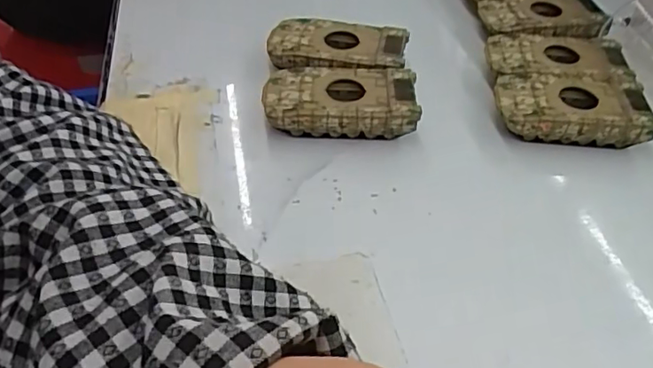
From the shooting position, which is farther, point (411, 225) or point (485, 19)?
point (485, 19)

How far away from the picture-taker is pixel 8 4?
90.8 cm

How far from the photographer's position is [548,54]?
0.40 m

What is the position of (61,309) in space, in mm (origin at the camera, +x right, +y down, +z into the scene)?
(-78, 37, 169)

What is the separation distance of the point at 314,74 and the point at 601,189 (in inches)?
7.58

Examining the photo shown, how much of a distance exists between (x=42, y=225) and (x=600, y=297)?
0.844ft

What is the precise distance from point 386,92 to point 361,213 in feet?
0.28

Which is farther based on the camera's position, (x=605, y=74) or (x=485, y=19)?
(x=485, y=19)

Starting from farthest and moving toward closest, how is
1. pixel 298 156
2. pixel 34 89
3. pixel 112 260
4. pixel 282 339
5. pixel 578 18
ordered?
pixel 578 18 > pixel 298 156 > pixel 34 89 > pixel 112 260 > pixel 282 339

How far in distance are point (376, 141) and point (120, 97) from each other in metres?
0.18

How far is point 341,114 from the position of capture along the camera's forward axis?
0.34 m

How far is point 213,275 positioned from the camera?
187 mm

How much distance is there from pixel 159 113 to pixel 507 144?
0.23 m

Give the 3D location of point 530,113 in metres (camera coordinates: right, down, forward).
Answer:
(0.128, -0.044, 0.349)

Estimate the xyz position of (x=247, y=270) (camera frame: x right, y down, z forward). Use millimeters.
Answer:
(-27, 30, 197)

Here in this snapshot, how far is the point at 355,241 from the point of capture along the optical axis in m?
0.30

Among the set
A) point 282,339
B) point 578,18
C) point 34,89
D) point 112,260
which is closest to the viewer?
point 282,339

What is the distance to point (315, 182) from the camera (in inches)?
13.19

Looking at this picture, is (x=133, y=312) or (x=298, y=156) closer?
(x=133, y=312)

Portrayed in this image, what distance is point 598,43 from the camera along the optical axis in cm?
40.7

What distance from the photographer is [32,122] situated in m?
0.27

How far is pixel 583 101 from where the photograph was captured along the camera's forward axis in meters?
0.37

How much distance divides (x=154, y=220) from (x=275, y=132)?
161 mm
